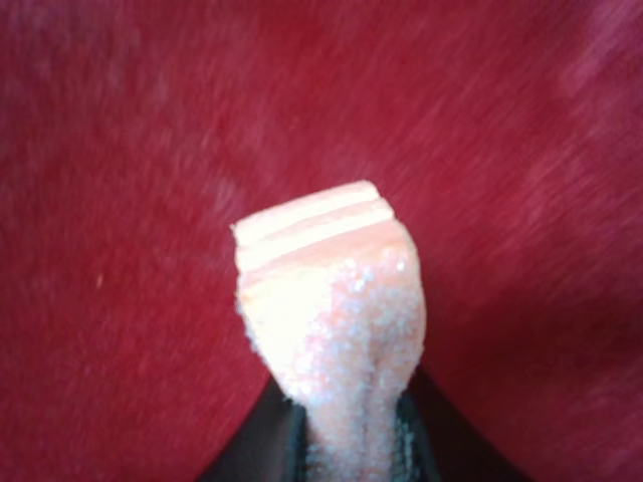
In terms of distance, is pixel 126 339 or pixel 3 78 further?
pixel 126 339

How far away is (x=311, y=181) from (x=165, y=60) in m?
0.042

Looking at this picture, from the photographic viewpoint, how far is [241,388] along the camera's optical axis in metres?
0.166

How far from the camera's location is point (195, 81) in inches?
5.36

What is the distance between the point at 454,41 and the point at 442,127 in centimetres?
1.9

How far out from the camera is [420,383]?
0.092 meters

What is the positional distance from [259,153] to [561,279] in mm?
83

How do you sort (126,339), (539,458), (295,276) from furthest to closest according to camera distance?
1. (539,458)
2. (126,339)
3. (295,276)

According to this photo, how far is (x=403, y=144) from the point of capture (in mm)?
143

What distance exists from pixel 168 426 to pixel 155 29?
0.337 ft

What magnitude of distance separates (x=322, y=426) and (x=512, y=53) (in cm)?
9.4

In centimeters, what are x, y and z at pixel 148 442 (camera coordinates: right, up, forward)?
(-4.8, -5.5, 17.0)

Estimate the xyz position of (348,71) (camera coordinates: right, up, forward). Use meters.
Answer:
(0.005, 0.038, 0.137)

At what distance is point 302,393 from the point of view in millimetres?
88

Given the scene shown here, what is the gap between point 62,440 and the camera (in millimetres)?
168

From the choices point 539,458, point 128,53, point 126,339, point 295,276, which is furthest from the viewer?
point 539,458

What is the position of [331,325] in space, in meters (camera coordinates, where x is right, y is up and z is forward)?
(0.001, -0.012, 0.087)

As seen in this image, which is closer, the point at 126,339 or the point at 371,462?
the point at 371,462

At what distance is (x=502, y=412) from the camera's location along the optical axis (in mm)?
172

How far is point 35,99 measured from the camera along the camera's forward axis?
0.445 feet

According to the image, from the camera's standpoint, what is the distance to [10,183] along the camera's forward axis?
0.141 m

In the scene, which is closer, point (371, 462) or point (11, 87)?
point (371, 462)

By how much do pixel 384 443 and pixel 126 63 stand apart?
96mm
